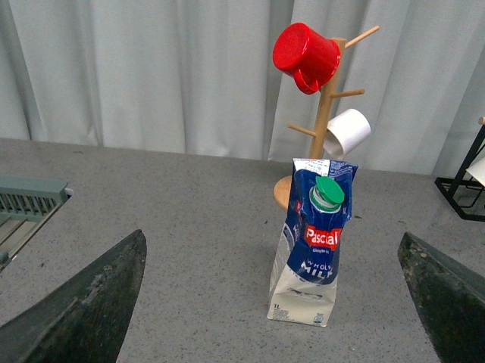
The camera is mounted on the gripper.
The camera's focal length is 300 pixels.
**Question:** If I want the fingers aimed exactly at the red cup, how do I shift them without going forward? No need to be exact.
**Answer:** right by 0.07m and up by 0.02m

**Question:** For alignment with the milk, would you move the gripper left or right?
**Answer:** right

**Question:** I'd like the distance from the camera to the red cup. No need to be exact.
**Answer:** about 0.40m

